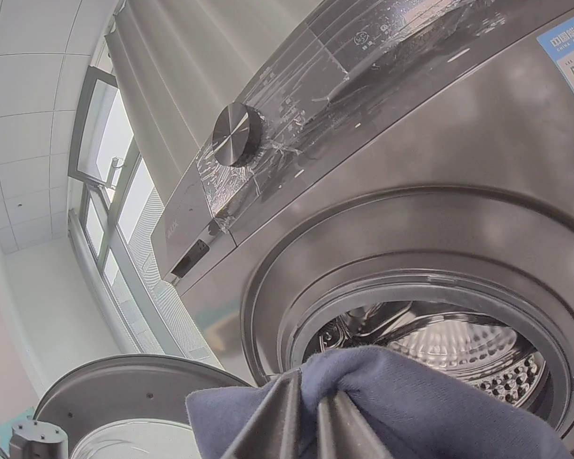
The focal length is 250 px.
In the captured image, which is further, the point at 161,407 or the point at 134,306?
the point at 134,306

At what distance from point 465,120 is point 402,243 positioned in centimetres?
10.2

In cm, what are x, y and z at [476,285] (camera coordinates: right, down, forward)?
(14.2, 4.0, 14.9)

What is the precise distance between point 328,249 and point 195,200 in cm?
17.7

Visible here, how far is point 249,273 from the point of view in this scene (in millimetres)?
278

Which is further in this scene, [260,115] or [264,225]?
[264,225]

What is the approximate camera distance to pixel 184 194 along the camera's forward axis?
1.030 feet

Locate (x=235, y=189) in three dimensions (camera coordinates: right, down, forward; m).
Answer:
(-0.052, -0.041, 0.244)

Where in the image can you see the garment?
[453,441]

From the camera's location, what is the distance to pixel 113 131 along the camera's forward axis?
2009 millimetres

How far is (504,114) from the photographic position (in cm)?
11.2

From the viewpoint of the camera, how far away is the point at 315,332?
249 millimetres

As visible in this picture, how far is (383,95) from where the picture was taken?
0.151 m

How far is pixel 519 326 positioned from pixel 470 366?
42.6 centimetres

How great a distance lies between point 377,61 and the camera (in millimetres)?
142

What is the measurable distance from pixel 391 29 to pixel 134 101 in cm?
170.9

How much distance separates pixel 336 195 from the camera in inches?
7.65

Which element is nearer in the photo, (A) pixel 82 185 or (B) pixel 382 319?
(B) pixel 382 319
